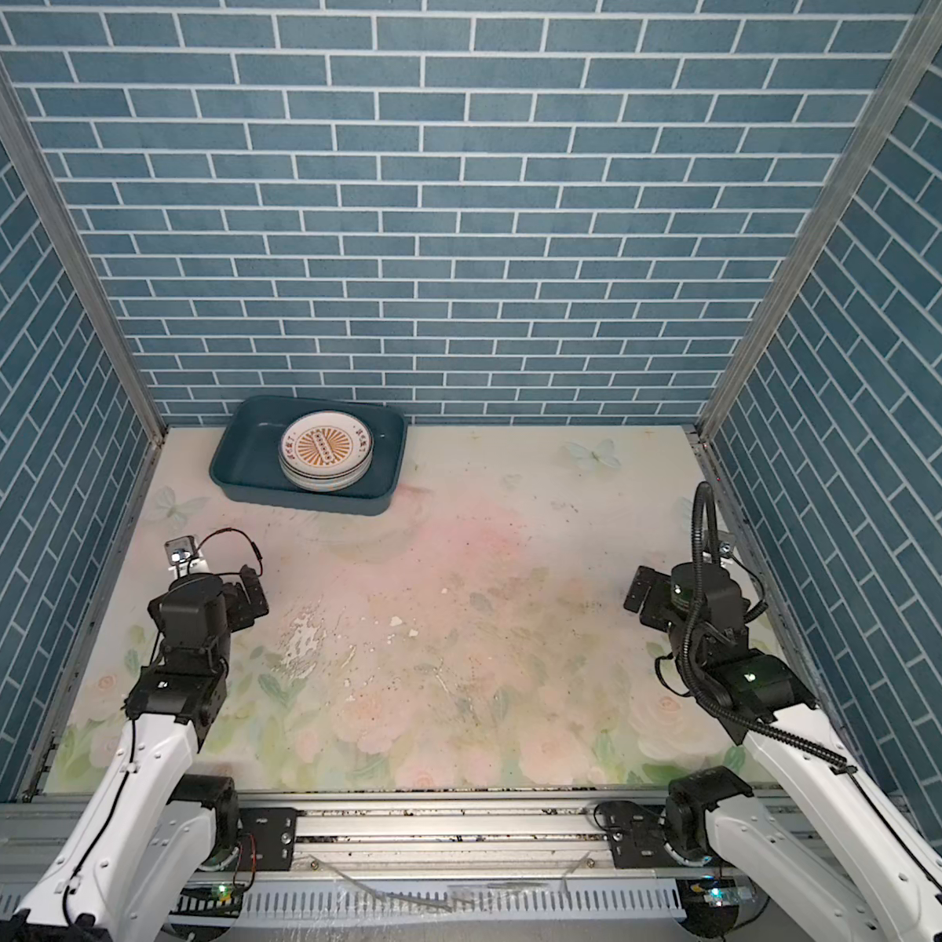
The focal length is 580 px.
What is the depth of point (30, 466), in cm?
86.5
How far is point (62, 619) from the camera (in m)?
0.955
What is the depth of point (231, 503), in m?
1.120
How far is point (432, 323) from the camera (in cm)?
108.3
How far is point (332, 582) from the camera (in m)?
1.010
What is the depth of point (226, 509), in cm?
111.0
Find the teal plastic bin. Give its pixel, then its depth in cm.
(248, 474), 116.3 cm
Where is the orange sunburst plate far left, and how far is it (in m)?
(323, 450), 1.130 m
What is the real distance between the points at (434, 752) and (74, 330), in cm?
91.1
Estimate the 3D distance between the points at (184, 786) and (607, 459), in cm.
94.6
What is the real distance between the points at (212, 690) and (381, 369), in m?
0.744
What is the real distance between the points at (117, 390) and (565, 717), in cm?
101.6
